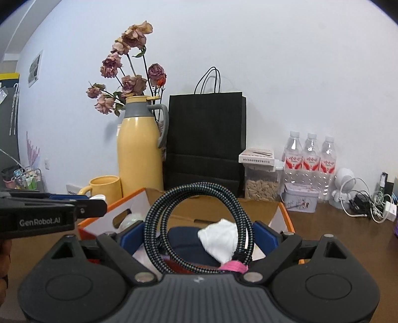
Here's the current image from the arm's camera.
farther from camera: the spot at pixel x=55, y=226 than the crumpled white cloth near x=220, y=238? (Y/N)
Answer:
N
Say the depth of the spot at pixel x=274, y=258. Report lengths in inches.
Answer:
around 2.6 in
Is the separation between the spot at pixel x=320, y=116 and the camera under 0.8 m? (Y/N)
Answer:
Y
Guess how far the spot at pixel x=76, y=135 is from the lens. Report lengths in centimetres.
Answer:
around 96.5 cm
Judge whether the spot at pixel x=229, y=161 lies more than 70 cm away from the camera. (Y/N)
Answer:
N
